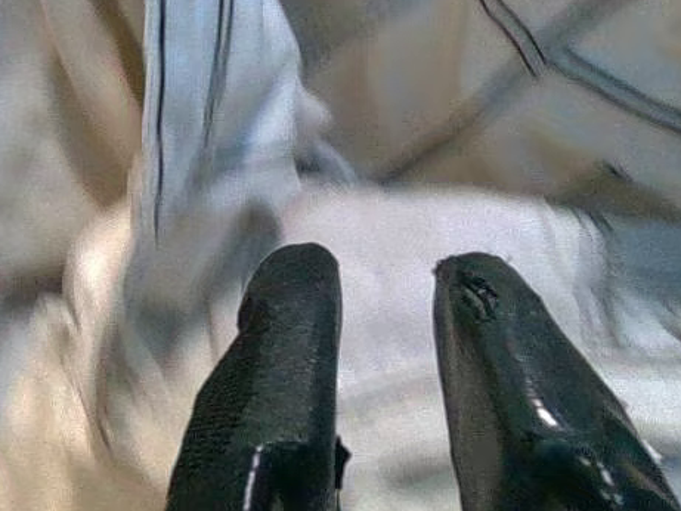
Operator: Please estimate how far the spot at pixel (223, 411) lies from the spot at pixel (559, 358). (in centimeters)
Robot: About 3.8 centimetres.
Operator: Any idea how far the spot at pixel (531, 232) is from the spot at pixel (251, 374) in centimeters?
Robot: About 19.5 centimetres.
Operator: Estimate the camera's range to the spot at pixel (251, 374). (in centimeters)
Robot: About 6.6 centimetres.
Operator: If I'm looking through this camera, how far away is the spot at pixel (519, 145) in centimeters?
Robot: About 25.5 centimetres.
Operator: The spot at pixel (519, 145) from the spot at pixel (624, 79), distance in centimeters?
Robot: About 4.8 centimetres.
Operator: quick q: the spot at pixel (223, 411) under 8 centimetres from the cam? Reply YES or NO.
Robot: YES.
Operator: Need to know how much deeper the spot at pixel (624, 79) is than the spot at pixel (559, 358). (in centimeters)
Robot: About 15.6 centimetres.
